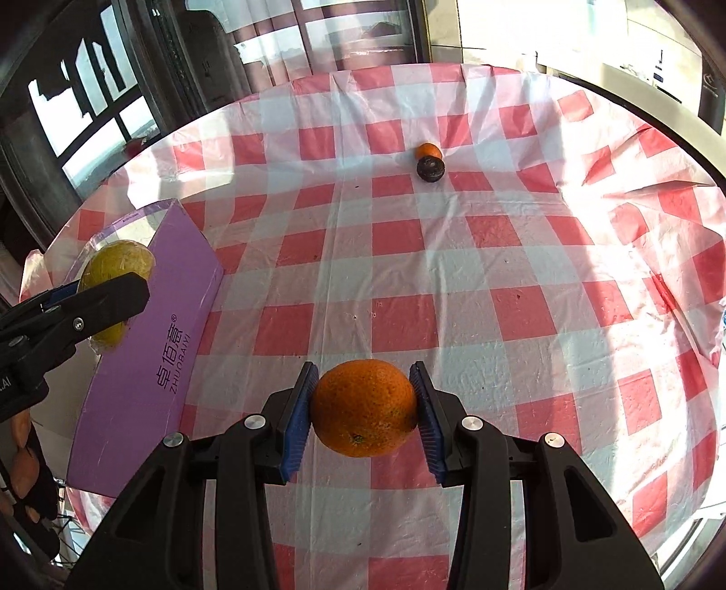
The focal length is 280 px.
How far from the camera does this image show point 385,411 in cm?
9.1

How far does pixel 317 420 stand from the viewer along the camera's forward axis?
3.79 inches

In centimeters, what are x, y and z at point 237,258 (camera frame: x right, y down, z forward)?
(-16.5, -5.7, 33.9)

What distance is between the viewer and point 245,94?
500 mm

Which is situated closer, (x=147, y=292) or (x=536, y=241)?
(x=147, y=292)

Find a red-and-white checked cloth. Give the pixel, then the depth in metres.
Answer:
(499,295), 0.243 metres

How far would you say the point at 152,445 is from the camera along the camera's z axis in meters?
0.167

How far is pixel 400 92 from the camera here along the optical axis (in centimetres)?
32.6

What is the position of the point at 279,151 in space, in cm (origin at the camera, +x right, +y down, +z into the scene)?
(-13.4, -23.8, 38.3)

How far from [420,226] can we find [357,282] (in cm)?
10.5

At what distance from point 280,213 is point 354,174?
131 millimetres

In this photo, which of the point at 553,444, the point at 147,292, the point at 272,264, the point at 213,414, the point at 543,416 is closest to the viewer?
the point at 553,444

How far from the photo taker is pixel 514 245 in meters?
0.276

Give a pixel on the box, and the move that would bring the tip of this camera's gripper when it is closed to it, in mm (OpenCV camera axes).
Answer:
(150, 363), offset (-183, 15, 54)

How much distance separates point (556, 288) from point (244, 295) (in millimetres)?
337

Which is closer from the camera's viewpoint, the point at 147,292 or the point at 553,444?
the point at 553,444

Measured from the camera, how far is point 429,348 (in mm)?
226

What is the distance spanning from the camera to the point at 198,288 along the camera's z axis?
26.9 cm

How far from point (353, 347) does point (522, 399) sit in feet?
0.489
